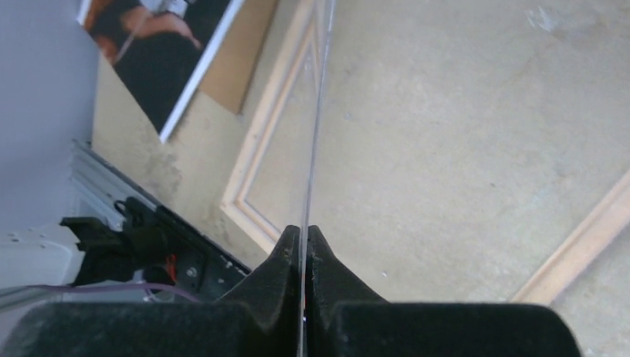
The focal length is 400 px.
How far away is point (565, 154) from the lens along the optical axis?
1.000 ft

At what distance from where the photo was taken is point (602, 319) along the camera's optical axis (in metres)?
0.30

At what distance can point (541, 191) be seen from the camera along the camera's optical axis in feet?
1.04

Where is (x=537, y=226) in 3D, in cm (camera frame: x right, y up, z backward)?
(18.0, -3.9, -32.1)

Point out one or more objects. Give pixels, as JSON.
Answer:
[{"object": "clear pane", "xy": [314, 131]}]

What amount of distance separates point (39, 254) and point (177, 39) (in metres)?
0.31

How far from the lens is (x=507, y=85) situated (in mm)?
322

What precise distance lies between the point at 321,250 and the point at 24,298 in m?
0.93

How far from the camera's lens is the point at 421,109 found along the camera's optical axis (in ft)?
1.19

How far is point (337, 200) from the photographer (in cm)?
42.5

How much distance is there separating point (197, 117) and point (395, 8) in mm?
296

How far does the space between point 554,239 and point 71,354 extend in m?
0.36

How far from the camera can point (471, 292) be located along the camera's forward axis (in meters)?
0.36

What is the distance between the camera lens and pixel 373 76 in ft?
1.26

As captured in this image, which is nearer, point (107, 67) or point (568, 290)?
point (568, 290)

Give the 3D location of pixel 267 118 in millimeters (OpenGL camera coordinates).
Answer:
(-56, 70, -465)

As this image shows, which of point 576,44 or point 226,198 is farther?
point 226,198

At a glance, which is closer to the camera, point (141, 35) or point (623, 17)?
point (623, 17)
